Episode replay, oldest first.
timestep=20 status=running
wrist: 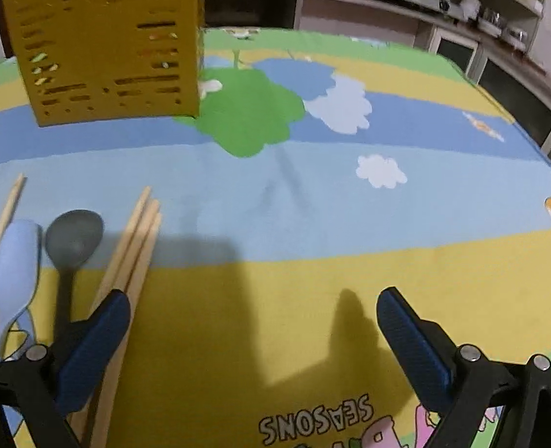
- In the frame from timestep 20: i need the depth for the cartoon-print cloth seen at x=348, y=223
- 167 mm
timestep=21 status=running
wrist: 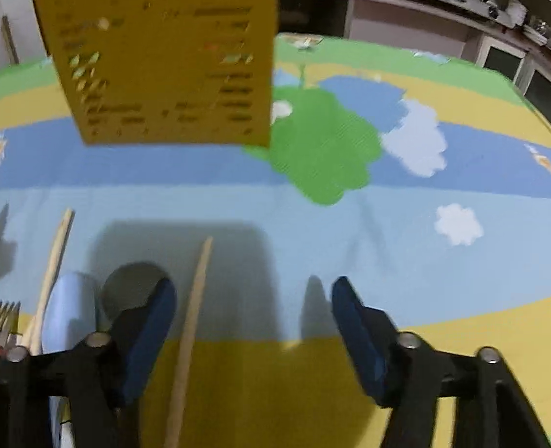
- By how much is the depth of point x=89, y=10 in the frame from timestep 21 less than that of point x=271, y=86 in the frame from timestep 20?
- 140 mm
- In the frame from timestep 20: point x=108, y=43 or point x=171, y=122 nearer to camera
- point x=108, y=43
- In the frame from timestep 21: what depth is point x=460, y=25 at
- 801 mm
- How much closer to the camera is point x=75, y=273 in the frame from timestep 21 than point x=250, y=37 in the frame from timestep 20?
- 217 mm
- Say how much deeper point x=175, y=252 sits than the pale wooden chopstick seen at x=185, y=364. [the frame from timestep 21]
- 34 mm
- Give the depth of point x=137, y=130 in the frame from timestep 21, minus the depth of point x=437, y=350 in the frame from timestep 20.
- 120 mm
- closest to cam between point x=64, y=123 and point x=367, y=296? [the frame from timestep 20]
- point x=367, y=296
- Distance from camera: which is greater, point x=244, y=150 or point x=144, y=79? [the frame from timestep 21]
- point x=244, y=150
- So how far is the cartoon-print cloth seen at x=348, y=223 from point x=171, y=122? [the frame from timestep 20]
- 145 mm
